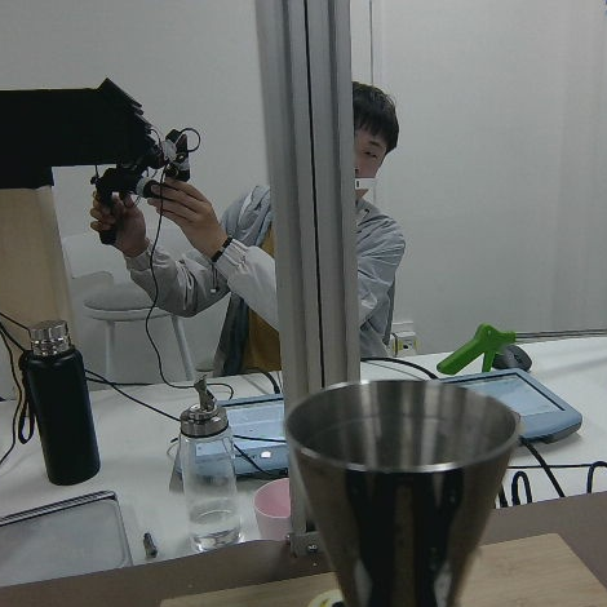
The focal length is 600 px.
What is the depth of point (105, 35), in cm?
209.2
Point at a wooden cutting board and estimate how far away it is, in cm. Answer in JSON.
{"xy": [534, 577], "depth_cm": 46.5}
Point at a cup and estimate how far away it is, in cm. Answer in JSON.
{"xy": [271, 500], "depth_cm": 66.4}
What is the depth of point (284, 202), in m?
0.438
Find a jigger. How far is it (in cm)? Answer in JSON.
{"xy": [390, 532], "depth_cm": 13.9}
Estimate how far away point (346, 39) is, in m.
0.420
